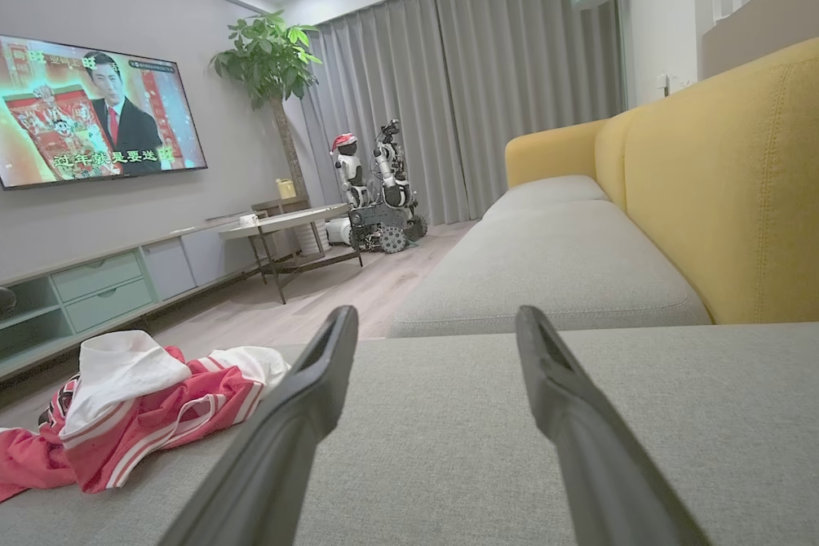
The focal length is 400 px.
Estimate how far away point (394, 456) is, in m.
0.335
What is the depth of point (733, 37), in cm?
123.1
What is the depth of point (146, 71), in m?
2.446
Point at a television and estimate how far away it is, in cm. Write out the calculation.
Location: (76, 105)
Endpoints: (69, 45), (83, 179)
Size in pixels = sqrt((83 - 69)^2 + (179 - 45)^2) = 135 px
Real size ≈ 72.9 cm
Depth = focal length * real size / size in pixels = 400 * 72.9 / 135 = 216.0 cm
